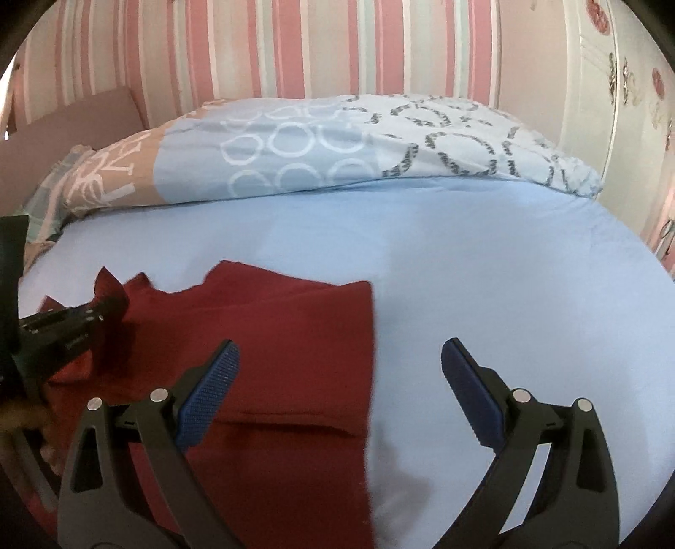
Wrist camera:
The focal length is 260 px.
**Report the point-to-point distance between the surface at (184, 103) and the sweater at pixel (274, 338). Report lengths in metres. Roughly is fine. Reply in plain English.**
It's about 1.61 metres.

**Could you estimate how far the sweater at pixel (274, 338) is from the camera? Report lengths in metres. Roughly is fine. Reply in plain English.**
Estimated at 0.23 metres.

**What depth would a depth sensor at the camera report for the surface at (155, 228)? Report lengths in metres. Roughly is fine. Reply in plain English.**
It's 0.43 metres away.

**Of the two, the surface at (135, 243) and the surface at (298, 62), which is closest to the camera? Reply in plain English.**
The surface at (135, 243) is nearer.

